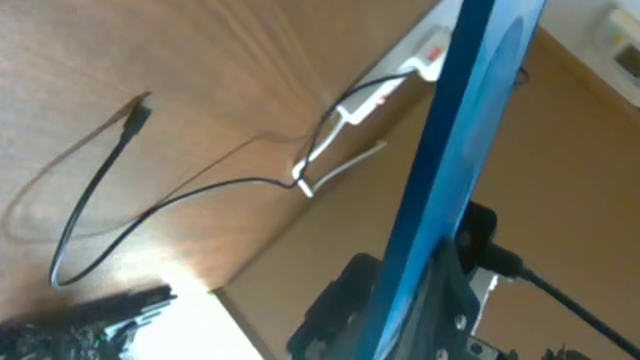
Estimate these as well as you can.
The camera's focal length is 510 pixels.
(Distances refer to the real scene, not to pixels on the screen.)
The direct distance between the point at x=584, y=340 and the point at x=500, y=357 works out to 759 millimetres.
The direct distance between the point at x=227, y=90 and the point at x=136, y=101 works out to 86 millimetres.
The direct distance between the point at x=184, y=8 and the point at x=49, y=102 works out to 86 millimetres.
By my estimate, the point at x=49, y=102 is 262 millimetres from the camera.
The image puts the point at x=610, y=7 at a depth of 755 millimetres.
